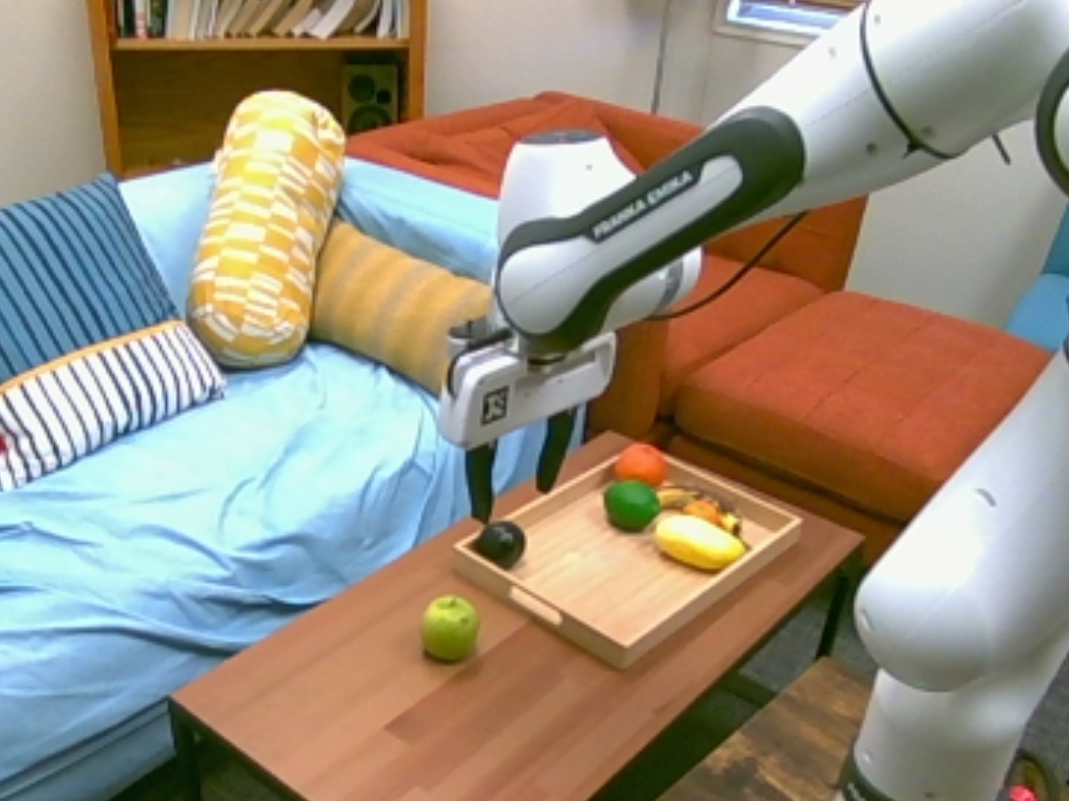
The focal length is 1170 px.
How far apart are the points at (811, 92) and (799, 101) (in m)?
0.008
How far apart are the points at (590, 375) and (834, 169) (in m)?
0.385
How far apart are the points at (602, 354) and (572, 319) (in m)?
0.253
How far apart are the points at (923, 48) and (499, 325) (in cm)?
41.1
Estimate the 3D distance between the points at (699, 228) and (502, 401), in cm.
29.0
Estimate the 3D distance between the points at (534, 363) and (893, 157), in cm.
36.3
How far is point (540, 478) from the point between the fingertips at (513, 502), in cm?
4.2
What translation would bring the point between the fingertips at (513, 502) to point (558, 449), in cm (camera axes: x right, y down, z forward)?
4.2, -5.1, -1.1
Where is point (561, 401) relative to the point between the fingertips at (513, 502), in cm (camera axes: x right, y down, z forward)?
3.8, -9.0, -5.6
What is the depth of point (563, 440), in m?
1.135
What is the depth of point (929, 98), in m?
0.687
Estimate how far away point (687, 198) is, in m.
0.772
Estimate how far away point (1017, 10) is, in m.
0.640
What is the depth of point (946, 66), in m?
0.671
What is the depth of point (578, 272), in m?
0.837
